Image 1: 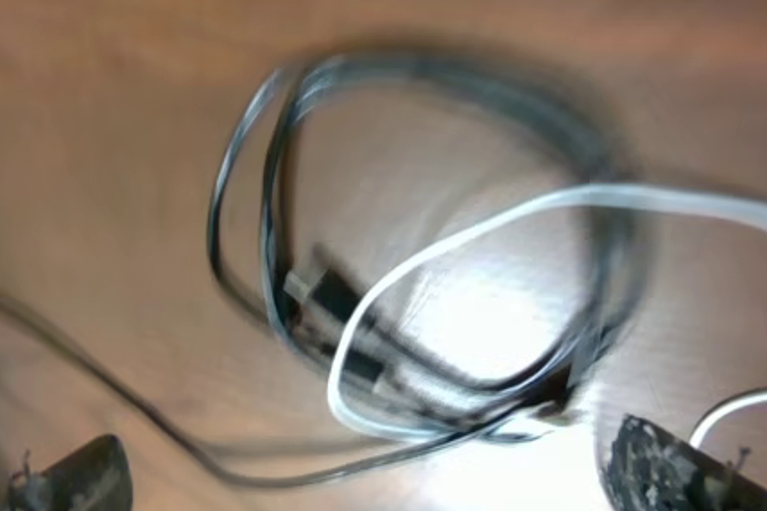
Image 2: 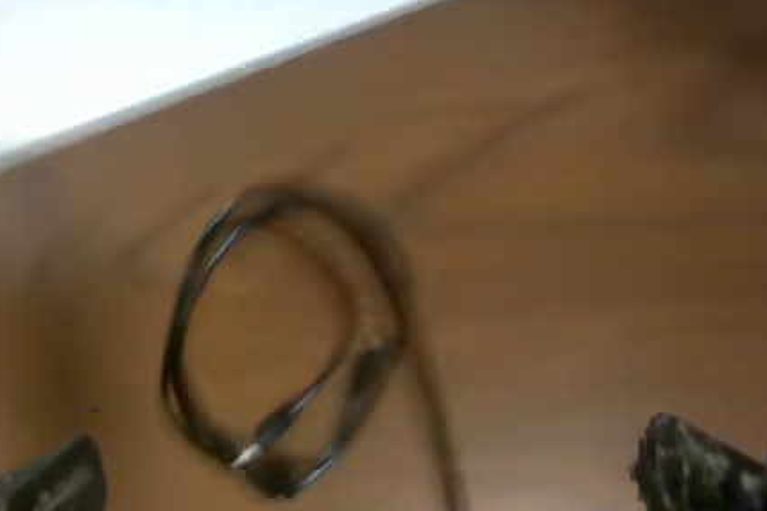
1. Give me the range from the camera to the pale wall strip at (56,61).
about 33.4 centimeters
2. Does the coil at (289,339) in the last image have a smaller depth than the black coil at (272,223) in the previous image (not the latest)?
no
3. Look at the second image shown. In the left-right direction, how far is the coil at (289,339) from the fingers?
left by 3.6 centimeters
